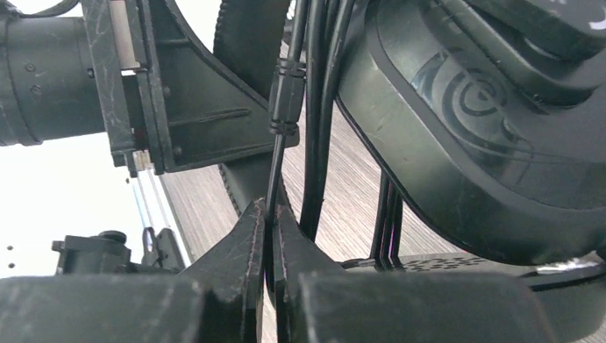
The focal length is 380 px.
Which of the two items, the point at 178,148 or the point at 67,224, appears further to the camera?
the point at 67,224

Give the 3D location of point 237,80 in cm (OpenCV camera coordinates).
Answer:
(-3.5, -4.8, 19.6)

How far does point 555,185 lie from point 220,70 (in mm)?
149

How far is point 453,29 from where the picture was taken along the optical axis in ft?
0.331

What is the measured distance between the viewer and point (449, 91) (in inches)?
3.88

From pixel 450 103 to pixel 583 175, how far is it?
0.118ft

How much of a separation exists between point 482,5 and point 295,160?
32.2cm

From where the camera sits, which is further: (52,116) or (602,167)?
(52,116)

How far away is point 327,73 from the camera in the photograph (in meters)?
0.113

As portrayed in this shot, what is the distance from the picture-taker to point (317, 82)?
0.114 meters

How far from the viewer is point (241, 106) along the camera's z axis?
0.672 ft

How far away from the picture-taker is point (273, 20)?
0.624 ft

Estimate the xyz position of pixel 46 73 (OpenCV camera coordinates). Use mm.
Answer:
(-108, -41, 151)

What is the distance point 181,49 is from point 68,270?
0.967 feet

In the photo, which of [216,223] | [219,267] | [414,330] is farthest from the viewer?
[216,223]

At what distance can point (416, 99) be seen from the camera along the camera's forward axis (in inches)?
3.97

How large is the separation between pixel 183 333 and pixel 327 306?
0.045 feet

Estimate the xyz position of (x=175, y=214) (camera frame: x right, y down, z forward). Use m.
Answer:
(-0.185, 0.062, 0.540)

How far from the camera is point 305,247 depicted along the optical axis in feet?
0.322

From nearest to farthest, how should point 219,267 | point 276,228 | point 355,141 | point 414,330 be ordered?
point 414,330 < point 219,267 < point 276,228 < point 355,141

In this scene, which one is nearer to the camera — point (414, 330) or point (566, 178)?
point (414, 330)

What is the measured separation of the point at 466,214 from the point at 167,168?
13.4 centimetres

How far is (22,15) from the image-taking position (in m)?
0.158
